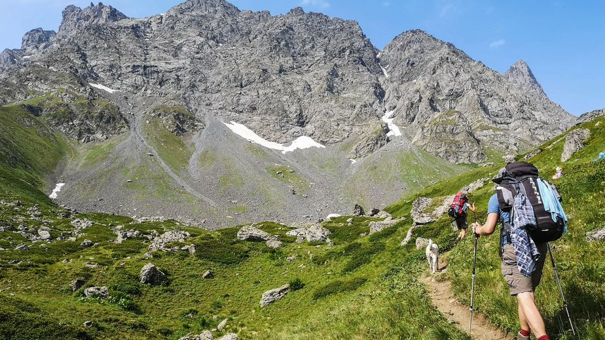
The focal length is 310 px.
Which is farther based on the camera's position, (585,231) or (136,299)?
(136,299)

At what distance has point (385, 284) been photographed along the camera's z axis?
593 inches

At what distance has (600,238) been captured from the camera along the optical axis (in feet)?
30.8

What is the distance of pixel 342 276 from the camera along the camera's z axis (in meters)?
24.0

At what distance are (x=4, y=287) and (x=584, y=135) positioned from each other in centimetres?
7441

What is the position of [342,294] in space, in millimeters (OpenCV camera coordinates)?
(2377, 7423, 18532)

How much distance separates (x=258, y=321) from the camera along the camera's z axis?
2173cm

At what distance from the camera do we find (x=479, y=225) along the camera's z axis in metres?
7.66

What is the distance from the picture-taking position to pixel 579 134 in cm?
4697

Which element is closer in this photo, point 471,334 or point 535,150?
point 471,334

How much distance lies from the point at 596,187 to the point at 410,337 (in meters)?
12.5

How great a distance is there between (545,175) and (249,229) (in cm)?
3903

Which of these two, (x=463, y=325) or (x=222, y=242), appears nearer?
(x=463, y=325)

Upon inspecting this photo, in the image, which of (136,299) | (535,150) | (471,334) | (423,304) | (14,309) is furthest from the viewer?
(535,150)

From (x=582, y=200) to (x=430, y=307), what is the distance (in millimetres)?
9483

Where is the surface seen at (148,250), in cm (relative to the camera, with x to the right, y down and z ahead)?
(-2203, 1154, 4437)

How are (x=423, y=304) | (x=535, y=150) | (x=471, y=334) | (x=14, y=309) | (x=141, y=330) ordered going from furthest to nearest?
1. (x=535, y=150)
2. (x=141, y=330)
3. (x=14, y=309)
4. (x=423, y=304)
5. (x=471, y=334)

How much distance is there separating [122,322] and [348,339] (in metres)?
20.5

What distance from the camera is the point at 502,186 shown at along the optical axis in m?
7.00

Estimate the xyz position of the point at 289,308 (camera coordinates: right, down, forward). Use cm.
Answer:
(-90, 967, 2170)

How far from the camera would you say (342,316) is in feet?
39.5

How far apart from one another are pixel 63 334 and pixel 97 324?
3586 mm

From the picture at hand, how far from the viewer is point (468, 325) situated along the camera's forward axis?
28.4 ft
